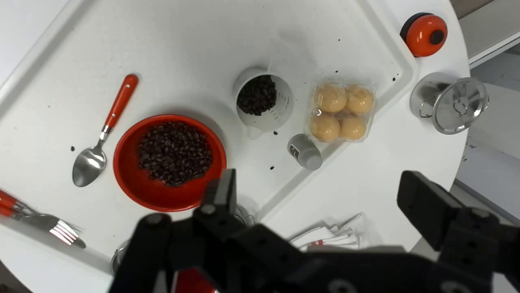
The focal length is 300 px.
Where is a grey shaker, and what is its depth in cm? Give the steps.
Position in the image: (304, 151)
Endpoints: (292, 137), (319, 168)
Span in the image = sqrt((319 - 292)^2 + (168 - 137)^2) = 41 px
Physical span: about 7.4 cm
Distance = focal length * physical span / span in the image = 300 * 7.4 / 41 = 54.1 cm
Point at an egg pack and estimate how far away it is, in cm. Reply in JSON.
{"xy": [343, 112], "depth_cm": 50.2}
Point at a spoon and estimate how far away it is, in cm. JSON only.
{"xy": [90, 165], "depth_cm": 47.3}
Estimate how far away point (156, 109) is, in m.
0.46
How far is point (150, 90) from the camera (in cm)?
44.8
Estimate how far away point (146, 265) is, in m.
0.09
